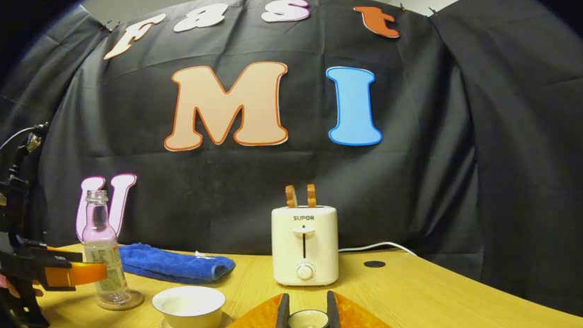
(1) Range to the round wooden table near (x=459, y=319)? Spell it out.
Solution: six inches
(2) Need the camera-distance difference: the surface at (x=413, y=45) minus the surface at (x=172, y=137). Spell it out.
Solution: four inches
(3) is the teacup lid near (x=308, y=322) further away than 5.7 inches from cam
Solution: no
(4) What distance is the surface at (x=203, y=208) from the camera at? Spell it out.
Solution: twenty-six inches
